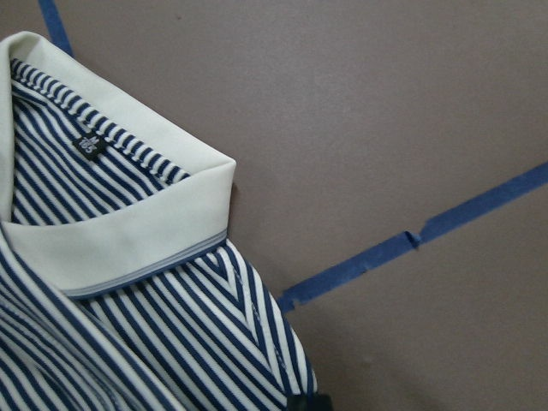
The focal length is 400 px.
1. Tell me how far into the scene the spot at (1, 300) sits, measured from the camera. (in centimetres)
About 19 centimetres
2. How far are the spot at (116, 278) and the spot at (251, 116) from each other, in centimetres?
About 12 centimetres
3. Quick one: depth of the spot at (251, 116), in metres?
About 0.24 metres
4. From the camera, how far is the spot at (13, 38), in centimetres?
About 25 centimetres
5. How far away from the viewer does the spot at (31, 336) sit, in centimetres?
About 19 centimetres
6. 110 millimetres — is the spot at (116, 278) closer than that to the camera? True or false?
False
